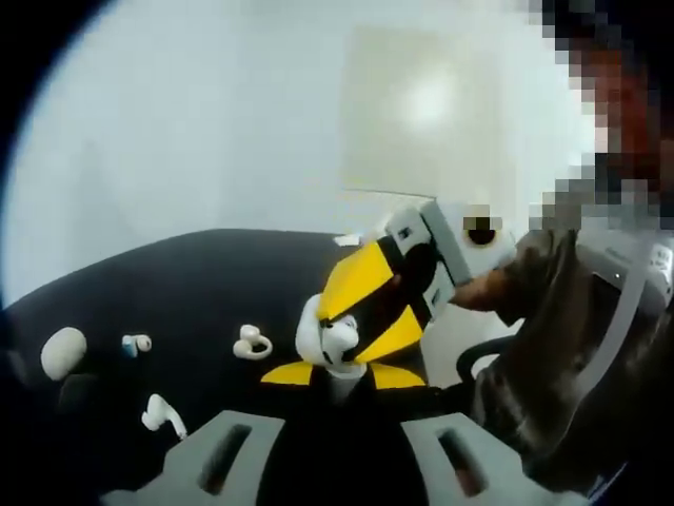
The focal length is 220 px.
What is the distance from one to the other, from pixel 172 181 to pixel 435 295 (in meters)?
0.832

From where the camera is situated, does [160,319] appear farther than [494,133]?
No

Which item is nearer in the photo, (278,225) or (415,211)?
(415,211)

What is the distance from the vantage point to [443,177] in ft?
2.181

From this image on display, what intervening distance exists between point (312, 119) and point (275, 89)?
237 mm

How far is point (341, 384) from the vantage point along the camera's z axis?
97 mm

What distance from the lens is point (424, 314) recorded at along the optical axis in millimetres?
134

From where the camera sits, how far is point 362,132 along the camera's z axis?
672 millimetres

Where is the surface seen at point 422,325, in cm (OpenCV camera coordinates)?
(4.8, 4.0, 12.7)

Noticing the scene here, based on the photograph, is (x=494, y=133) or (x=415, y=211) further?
(x=494, y=133)

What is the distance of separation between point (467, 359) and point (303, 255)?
414 millimetres

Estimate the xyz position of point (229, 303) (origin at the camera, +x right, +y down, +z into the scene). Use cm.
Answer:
(-12.7, 4.7, 22.0)

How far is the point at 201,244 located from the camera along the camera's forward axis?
0.499 meters

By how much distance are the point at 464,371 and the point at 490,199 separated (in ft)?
1.912

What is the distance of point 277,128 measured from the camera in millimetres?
709

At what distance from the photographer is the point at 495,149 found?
59.4cm

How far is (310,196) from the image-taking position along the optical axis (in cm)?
75.8

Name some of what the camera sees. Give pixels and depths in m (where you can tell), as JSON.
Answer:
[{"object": "small blue-tipped earphone", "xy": [137, 343]}, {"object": "stemmed earphone", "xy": [163, 414]}, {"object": "open white charging case", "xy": [316, 339], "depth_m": 0.099}, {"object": "ear-hook earphone", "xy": [253, 343], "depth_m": 0.147}, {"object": "closed white case", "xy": [63, 351]}, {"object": "white earphone", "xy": [342, 335], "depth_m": 0.086}]
